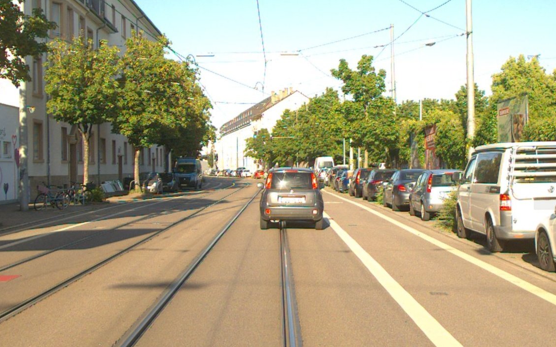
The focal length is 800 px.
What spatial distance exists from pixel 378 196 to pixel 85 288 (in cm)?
2484

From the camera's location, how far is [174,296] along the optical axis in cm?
993

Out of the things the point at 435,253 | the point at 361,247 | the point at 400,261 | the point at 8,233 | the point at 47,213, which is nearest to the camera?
the point at 400,261

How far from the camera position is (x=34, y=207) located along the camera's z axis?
113 feet

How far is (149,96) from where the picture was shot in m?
51.8

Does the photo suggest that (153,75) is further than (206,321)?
Yes

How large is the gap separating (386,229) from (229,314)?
12653 millimetres

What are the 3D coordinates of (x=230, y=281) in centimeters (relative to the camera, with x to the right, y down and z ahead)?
(-65, 142, 1101)

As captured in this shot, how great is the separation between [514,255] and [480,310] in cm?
567

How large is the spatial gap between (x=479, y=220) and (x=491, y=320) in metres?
8.24

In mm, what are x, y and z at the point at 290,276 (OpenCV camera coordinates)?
(185, 1398, 11388)

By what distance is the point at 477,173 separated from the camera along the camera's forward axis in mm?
16795

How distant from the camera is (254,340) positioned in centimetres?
718

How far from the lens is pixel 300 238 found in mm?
17641

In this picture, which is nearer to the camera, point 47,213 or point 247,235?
point 247,235

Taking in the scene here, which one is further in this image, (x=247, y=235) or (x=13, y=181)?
(x=13, y=181)

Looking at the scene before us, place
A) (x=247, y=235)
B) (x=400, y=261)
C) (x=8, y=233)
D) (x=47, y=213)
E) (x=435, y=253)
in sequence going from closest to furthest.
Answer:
1. (x=400, y=261)
2. (x=435, y=253)
3. (x=247, y=235)
4. (x=8, y=233)
5. (x=47, y=213)

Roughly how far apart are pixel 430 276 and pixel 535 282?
148cm

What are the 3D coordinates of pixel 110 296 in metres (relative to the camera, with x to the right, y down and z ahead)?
(-2.05, 1.45, 9.86)

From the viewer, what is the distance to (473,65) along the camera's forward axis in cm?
3120

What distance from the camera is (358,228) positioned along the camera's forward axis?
67.5ft

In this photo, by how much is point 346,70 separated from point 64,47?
1774 centimetres

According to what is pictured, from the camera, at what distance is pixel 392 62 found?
52.6 m
